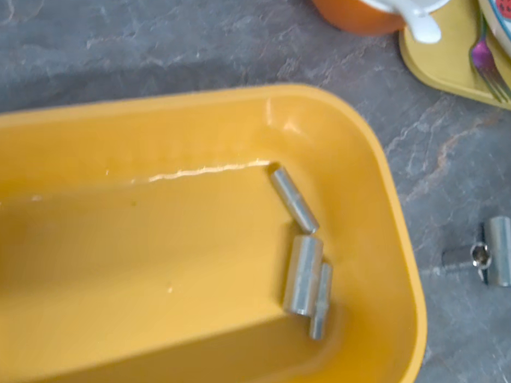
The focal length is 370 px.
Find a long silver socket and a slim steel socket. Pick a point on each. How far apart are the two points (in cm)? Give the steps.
Long silver socket: at (292, 198), depth ≈ 24.3 cm
Slim steel socket: at (497, 228), depth ≈ 27.0 cm
Difference in the image plane ≈ 15.8 cm
Depth difference = 27.0 - 24.3 = 2.7 cm
Straight-line distance = √(difference in the image plane² + depth difference²) = √(15.8² + 2.7²) = 16.0 cm
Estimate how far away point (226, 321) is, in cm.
23.1
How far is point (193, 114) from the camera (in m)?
0.188
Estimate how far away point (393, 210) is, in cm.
19.4
